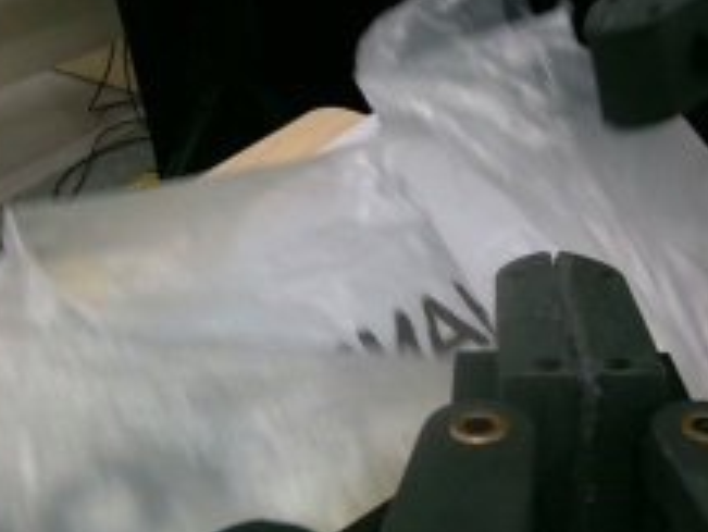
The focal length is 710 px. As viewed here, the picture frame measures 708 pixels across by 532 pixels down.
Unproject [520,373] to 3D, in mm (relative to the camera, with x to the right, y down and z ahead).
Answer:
(19, 12, 79)

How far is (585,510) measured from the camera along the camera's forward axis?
77 mm

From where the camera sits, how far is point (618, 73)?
0.13m

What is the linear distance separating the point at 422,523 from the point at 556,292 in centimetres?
5.2

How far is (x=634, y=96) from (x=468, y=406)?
0.09 m

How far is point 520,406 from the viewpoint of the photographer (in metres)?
0.08

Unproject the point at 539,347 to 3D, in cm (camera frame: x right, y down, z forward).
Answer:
(2.3, 1.0, 8.4)

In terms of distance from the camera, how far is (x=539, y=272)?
0.370 ft

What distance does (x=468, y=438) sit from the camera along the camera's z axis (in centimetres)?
7.0

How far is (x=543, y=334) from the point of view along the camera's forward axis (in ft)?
0.28

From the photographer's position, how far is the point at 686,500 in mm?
58

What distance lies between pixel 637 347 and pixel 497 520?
0.04 m

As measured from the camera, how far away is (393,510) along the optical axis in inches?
2.38

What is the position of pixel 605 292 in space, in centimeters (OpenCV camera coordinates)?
(3.7, 0.4, 9.9)

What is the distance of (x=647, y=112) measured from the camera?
13.5 cm
